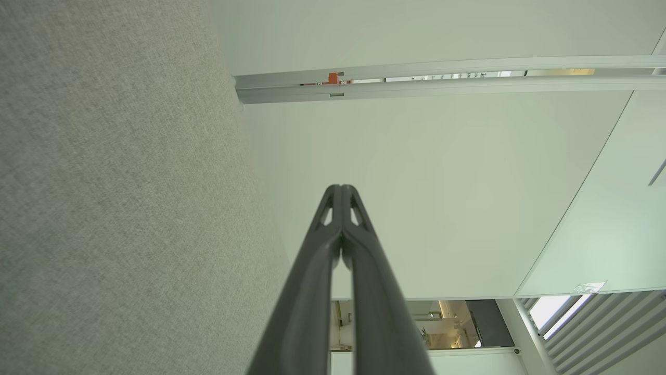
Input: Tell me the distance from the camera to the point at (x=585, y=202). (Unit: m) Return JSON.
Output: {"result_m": 0.780}
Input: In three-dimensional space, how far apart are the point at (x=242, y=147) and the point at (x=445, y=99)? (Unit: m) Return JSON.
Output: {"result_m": 0.506}
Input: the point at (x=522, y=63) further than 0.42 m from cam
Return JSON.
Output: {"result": true}
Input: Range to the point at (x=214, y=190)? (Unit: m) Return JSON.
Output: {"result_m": 0.261}
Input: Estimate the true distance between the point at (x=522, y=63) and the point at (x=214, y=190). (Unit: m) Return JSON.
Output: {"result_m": 0.672}
